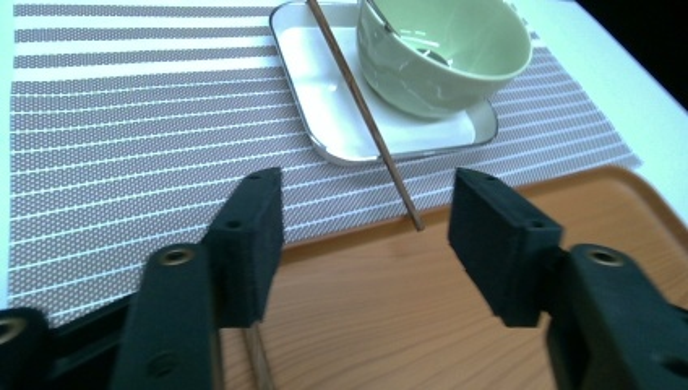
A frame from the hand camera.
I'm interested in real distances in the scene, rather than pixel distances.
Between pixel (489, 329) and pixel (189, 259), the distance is 17.5 centimeters.
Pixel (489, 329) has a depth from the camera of 19.3 centimeters.
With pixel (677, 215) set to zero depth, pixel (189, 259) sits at -19.9 centimeters.
